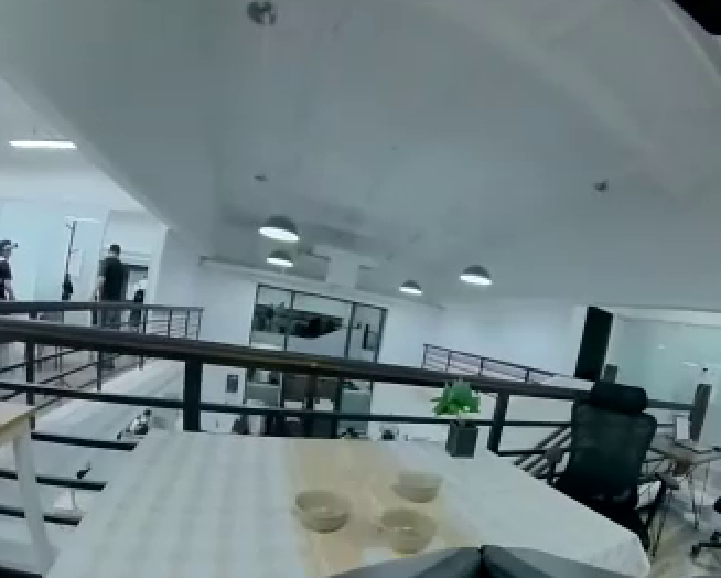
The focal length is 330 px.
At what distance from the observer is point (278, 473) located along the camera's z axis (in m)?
0.77

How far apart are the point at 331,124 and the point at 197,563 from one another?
363.1 cm

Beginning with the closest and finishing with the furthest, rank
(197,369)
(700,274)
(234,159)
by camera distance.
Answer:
(197,369) → (700,274) → (234,159)

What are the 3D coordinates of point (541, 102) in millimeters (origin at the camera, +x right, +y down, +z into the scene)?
(1278, -1561, 2343)

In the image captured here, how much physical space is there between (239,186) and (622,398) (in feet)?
16.31

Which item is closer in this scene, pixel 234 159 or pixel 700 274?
pixel 700 274

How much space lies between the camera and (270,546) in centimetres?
47.9

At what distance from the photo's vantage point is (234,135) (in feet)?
12.30

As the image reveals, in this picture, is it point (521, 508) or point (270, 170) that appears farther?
point (270, 170)

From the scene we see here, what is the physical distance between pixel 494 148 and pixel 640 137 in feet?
4.37

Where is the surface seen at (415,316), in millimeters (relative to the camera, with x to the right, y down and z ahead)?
(1061, 523, 6601)

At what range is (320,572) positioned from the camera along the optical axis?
418 mm

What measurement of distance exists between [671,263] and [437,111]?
291.0 cm

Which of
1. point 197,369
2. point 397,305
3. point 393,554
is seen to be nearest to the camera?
point 393,554

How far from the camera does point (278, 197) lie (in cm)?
502.0

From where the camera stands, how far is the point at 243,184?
470.6cm

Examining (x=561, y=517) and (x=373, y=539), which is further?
(x=561, y=517)

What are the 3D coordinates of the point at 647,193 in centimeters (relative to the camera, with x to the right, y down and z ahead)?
(271.7, -117.8, 260.8)

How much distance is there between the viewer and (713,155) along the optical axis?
5.830 ft

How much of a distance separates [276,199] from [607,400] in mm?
4826

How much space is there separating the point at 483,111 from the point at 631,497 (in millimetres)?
3079

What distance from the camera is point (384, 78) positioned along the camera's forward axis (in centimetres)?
270.7

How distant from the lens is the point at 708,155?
71.37 inches
